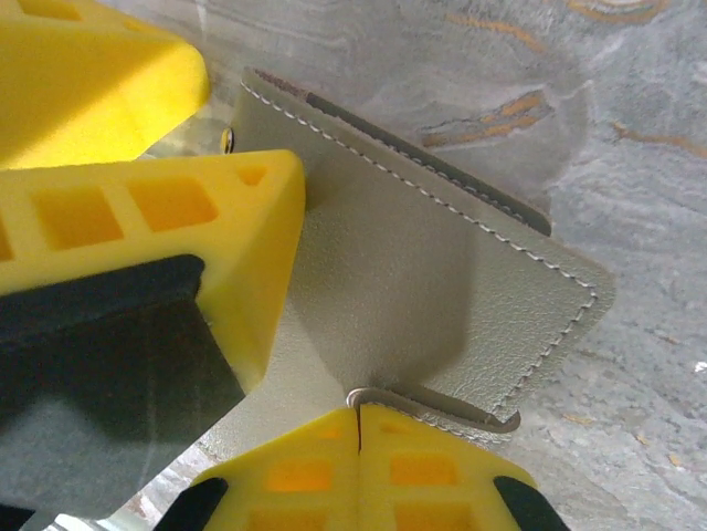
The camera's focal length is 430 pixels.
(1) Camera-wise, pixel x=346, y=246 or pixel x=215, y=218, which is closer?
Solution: pixel x=215, y=218
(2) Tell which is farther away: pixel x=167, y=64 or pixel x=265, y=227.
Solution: pixel x=167, y=64
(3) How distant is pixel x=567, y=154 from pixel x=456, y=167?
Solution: 2.0 centimeters
